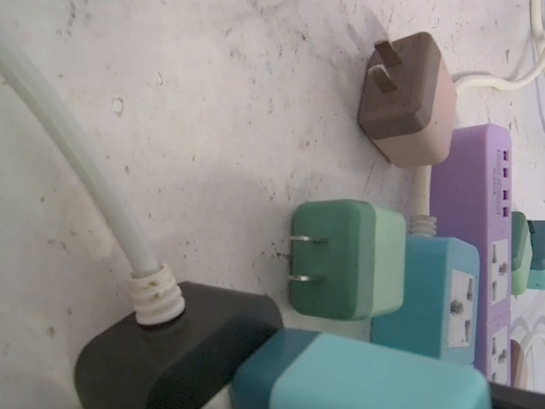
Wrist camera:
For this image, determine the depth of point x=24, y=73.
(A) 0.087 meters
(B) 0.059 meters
A
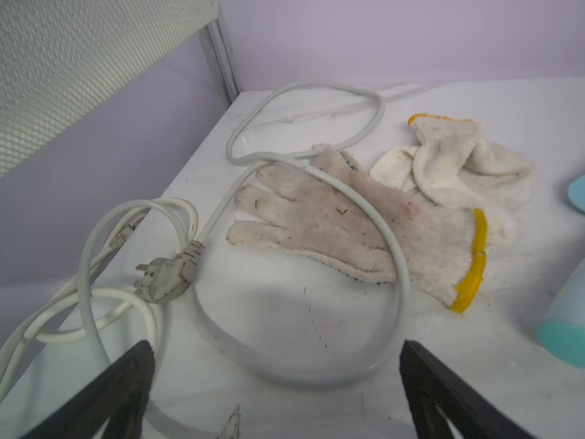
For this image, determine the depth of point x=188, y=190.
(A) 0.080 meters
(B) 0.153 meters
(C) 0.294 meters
C
